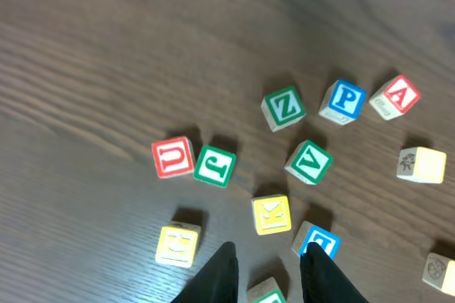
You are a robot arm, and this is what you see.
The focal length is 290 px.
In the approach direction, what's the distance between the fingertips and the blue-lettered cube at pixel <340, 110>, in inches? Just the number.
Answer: 7.4
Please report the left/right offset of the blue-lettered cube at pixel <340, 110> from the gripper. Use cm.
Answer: 6.8 to the right
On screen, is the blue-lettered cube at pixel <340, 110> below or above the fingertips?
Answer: above
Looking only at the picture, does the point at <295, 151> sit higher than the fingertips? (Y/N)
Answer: Y
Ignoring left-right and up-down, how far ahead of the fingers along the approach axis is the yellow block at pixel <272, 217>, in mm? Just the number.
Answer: 134
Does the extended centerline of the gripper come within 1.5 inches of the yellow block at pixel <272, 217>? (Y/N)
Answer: N
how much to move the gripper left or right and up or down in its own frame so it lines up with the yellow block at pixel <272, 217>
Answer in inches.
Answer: 0.2 to the right and 3.4 down
